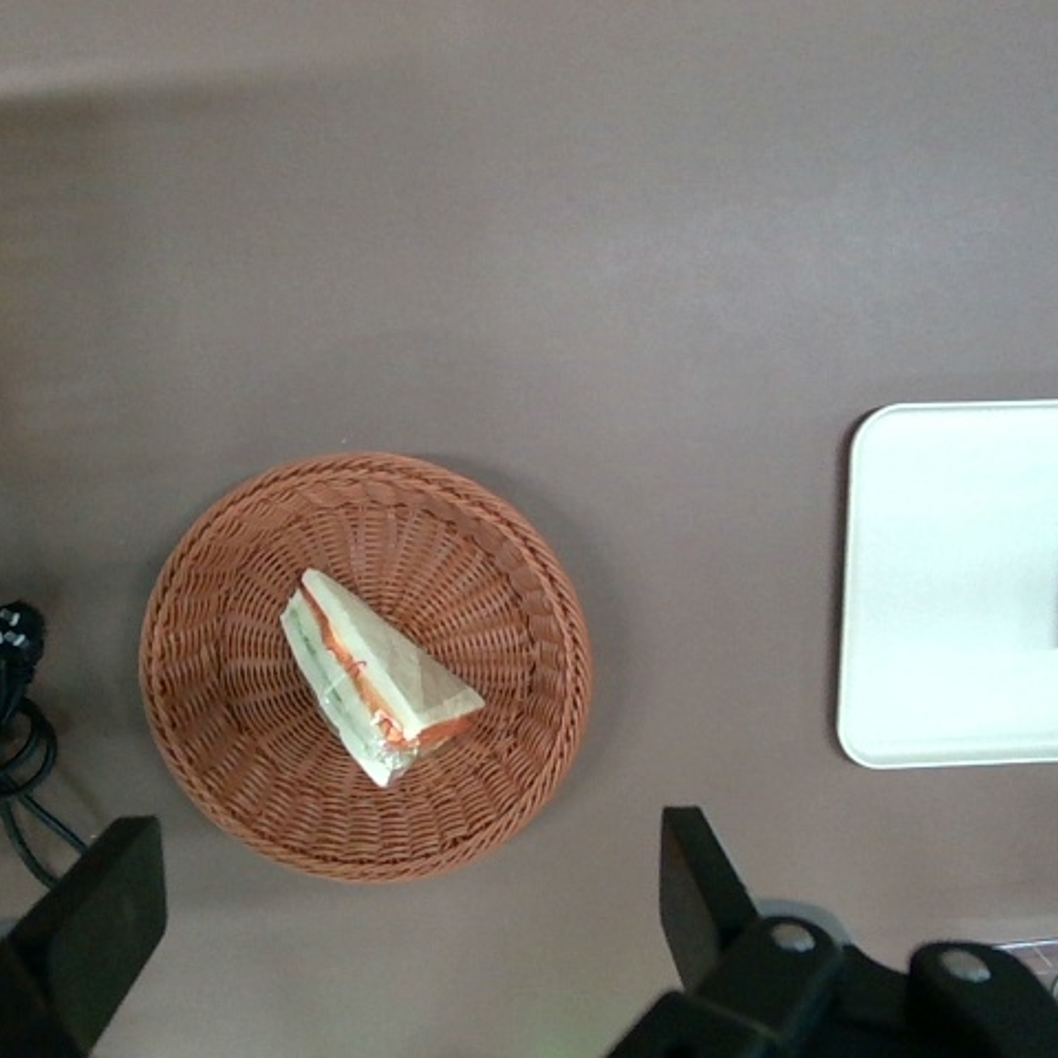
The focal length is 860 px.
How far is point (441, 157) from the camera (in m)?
0.546
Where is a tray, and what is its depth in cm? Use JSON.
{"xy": [962, 662], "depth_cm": 61.9}
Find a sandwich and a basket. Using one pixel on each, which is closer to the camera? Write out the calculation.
Sandwich: at (373, 679), depth ~ 50.6 cm
Basket: at (230, 594), depth ~ 58.3 cm
Compare the depths: 50.6 < 58.3
Closer to the camera: sandwich
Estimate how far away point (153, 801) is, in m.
0.627
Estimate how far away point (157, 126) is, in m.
0.538
